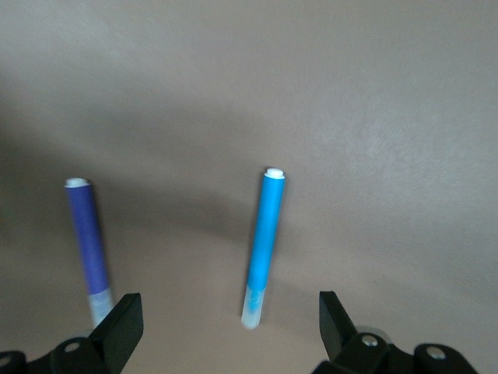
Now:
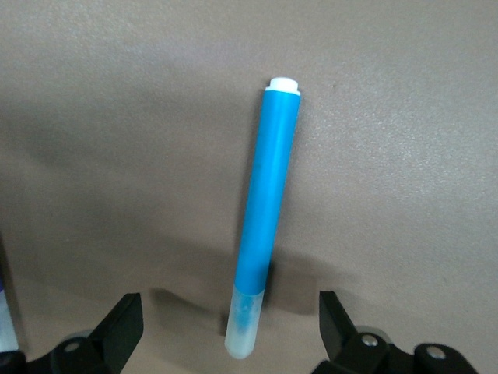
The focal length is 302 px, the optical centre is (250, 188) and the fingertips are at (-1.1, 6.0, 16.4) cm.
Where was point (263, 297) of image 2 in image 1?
[265, 291]
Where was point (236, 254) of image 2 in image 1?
[247, 266]
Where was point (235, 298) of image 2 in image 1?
[248, 293]
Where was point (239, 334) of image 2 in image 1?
[250, 314]
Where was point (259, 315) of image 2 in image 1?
[262, 302]
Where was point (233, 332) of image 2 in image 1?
[247, 313]
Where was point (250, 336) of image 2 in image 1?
[257, 315]
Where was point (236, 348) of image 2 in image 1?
[248, 323]
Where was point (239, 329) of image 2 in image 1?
[250, 311]
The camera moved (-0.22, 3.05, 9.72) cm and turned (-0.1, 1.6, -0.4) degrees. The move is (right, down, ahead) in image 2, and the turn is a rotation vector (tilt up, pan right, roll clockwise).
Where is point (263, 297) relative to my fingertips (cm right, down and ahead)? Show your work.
In image 1: (265, 291)
Lens distortion: small
Corrected for the turn = (265, 291) rotated by (0.1, -1.6, 0.4) degrees = (256, 290)
Disparity in x = 256 - 263 = -7 px, too small to triangulate
Depth ≈ 14.5 cm
Right of the camera = (x - centre x) * depth / focal length = (263 - 250) * 14.5 / 302 = 0.6 cm
Down from the camera = (y - centre y) * depth / focal length = (297 - 188) * 14.5 / 302 = 5.2 cm
Offset = (right, down, depth) - fingertips = (0.6, 5.2, 14.5) - (-1.1, 6.0, 16.4) = (1.7, -0.8, -1.9) cm
If I closed now, would that point be between the fingertips? yes
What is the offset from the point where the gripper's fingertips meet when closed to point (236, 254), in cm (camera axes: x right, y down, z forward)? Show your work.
In image 1: (247, 266)
Lens distortion: small
Corrected for the turn = (247, 266) rotated by (0.1, -1.6, 0.4) degrees = (238, 265)
Disparity in y = 265 - 254 = 11 px
Pixels from centre = 265 - 188 = 77 px
Depth = (focal length * move down - pixels from centre * move ahead) / disparity = (302 * 3.05 - 77 * 9.72) / 11 = (921.1 - 748.44) / 11 = 172.66 / 11 = 15.7 cm
Right of the camera = (x - centre x) * depth / focal length = (236 - 250) * 15.7 / 302 = -0.7 cm
Down from the camera = (y - centre y) * depth / focal length = (254 - 188) * 15.7 / 302 = 3.4 cm
Offset = (right, down, depth) - fingertips = (-0.7, 3.4, 15.7) - (-1.1, 6.0, 16.4) = (0.4, -2.6, -0.7) cm
If I closed now, would that point be between the fingertips? no
